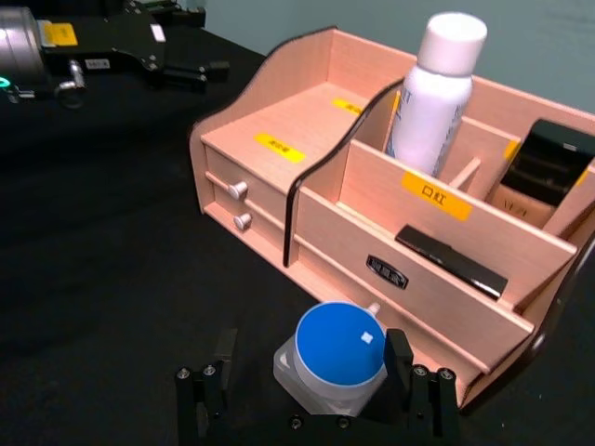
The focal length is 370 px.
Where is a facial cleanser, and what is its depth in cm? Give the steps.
Pixel: (436, 93)
Edges: (406, 78), (467, 102)
Size in pixels = sqrt((467 - 406)^2 + (102 - 78)^2) = 66 px
Real size ≈ 4.1 cm
Depth = focal length * real size / size in pixels = 370 * 4.1 / 66 = 23.0 cm
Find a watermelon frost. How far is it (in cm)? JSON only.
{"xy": [339, 345], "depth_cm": 21.3}
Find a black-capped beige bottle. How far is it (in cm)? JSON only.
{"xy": [544, 167], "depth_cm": 22.2}
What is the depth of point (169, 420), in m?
0.23
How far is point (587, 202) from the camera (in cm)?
24.0
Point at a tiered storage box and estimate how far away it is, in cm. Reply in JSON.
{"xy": [280, 122], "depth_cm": 33.2}
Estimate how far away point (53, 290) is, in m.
0.29
